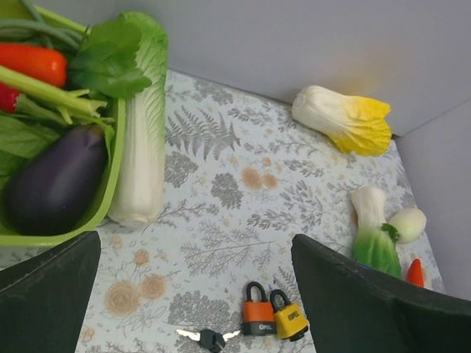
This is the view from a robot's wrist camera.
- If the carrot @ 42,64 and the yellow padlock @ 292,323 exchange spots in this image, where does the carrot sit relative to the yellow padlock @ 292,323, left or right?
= right
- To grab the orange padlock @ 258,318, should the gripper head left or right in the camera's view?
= right
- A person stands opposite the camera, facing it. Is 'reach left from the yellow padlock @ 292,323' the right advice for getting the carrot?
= no
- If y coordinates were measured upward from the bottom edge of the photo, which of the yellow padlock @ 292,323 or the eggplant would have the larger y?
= the eggplant
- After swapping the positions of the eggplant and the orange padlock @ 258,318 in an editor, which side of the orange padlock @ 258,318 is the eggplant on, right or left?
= right
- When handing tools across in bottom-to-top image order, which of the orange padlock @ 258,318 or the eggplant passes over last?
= the eggplant
